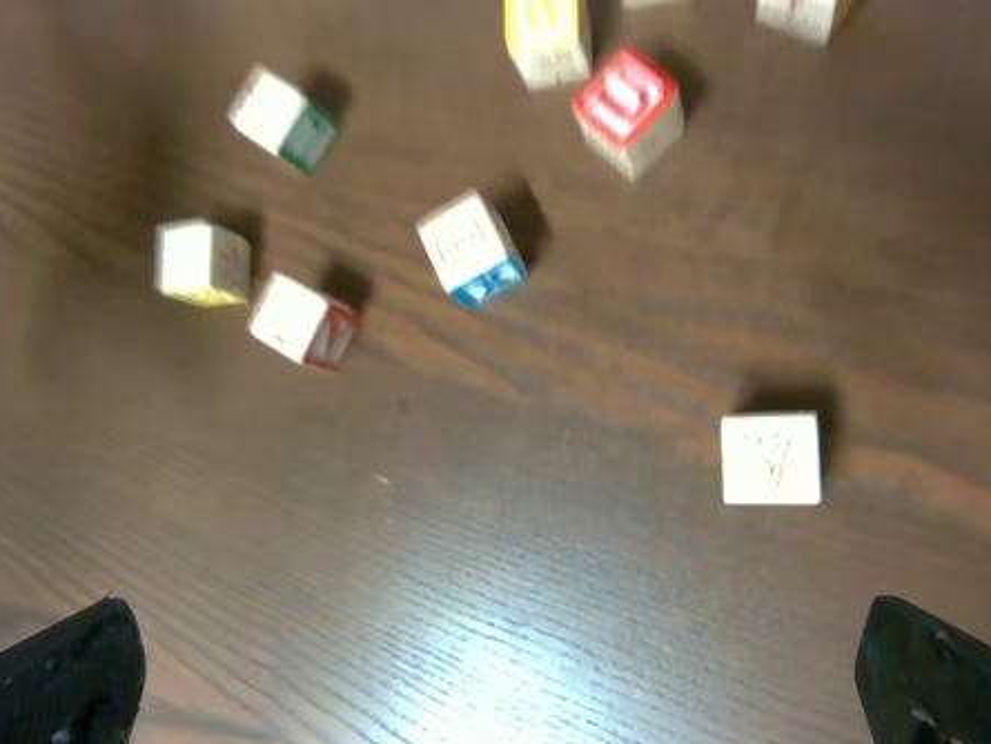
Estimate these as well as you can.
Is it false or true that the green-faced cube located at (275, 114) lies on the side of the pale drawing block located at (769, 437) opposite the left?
false
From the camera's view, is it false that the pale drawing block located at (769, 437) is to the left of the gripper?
yes
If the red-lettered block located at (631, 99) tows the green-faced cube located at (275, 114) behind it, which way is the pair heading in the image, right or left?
right
